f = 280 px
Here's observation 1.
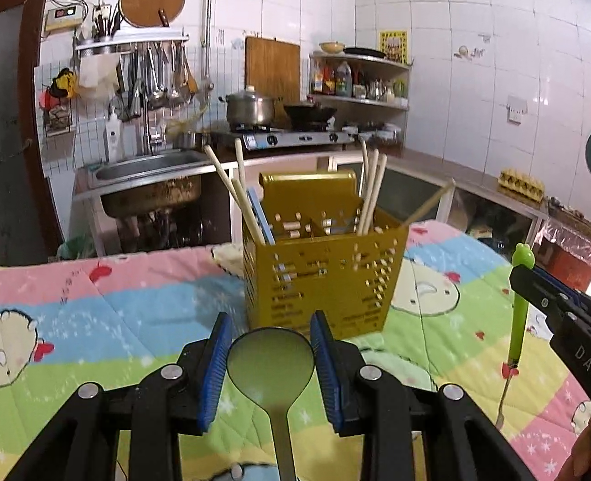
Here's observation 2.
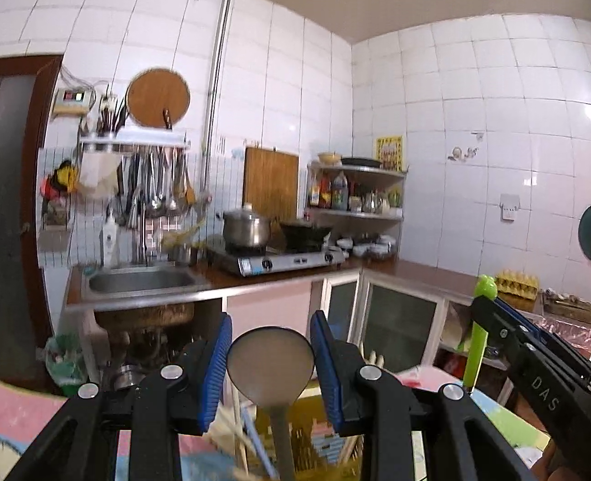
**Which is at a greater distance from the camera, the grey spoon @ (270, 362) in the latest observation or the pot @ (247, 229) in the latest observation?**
The pot.

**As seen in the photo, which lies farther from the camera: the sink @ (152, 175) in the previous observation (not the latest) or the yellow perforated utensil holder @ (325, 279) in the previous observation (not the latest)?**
The sink.

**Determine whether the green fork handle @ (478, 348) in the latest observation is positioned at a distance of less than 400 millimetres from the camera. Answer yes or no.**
Yes.

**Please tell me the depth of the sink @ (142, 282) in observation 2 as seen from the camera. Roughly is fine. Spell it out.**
One thousand nineteen millimetres.

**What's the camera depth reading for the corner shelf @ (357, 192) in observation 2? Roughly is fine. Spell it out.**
Two thousand fifty-six millimetres.

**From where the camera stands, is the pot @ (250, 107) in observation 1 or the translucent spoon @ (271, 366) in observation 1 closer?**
The translucent spoon.

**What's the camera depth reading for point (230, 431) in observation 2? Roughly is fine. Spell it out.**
Three hundred thirty-six millimetres.

